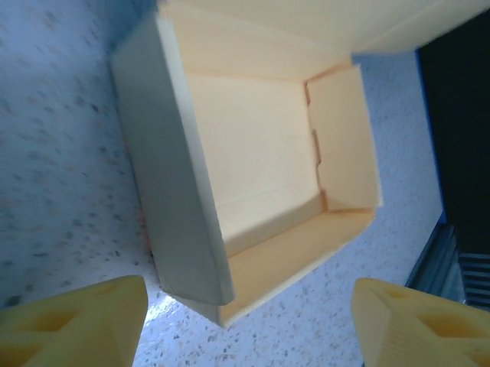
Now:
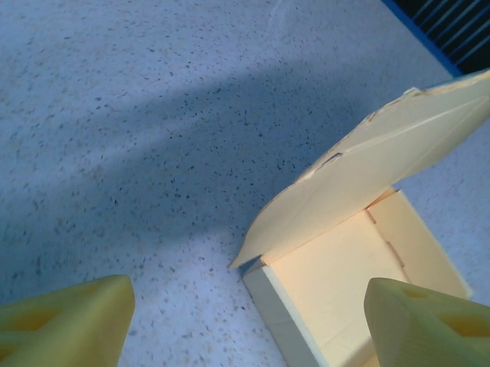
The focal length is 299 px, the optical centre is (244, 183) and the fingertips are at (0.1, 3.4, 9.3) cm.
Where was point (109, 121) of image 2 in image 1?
out of view
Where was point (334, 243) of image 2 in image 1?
[257, 98]
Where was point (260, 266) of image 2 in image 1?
[153, 11]
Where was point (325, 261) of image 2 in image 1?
[239, 112]
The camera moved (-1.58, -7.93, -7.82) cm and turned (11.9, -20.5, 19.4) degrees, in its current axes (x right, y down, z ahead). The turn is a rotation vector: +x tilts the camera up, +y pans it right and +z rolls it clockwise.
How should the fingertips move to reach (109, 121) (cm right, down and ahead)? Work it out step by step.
Match in image 1: out of view, so can't triangulate
Depth by eye ≈ 24.0 cm
Right of the camera = (x − centre x) × depth ÷ focal length = (109 − 244) × 24.0 ÷ 299 = -10.8 cm
Down from the camera = (y − centre y) × depth ÷ focal length = (121 − 183) × 24.0 ÷ 299 = -5.0 cm
Offset = (right, down, depth) − fingertips = (-10.8, -5.0, 24.0) − (0.1, 3.4, 9.3) = (-10.9, -8.4, 14.7) cm
Between the fingers? no
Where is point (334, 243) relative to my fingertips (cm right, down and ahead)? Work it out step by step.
Match in image 1: (257, 98)
Lens distortion: small
Corrected for the turn = (257, 98) rotated by (-11.9, 20.5, -19.4) degrees = (346, 140)
Disparity in y = 140 − 243 = -103 px
Pixels from centre = 140 − 183 = -43 px
Depth = (focal length × move down − pixels from centre × move ahead) ÷ disparity = (299 × (-7.93) − (-43) × (-7.82)) ÷ (-103) = (-2371.07 − 336.26) ÷ (-103) = -2707.33 ÷ (-103) = 26.3 cm
Right of the camera = (x − centre x) × depth ÷ focal length = (334 − 244) × 26.3 ÷ 299 = 7.9 cm
Down from the camera = (y − centre y) × depth ÷ focal length = (243 − 183) × 26.3 ÷ 299 = 5.3 cm
Offset = (right, down, depth) − fingertips = (7.9, 5.3, 26.3) − (0.1, 3.4, 9.3) = (7.8, 1.9, 17.0) cm
Between the fingers? no
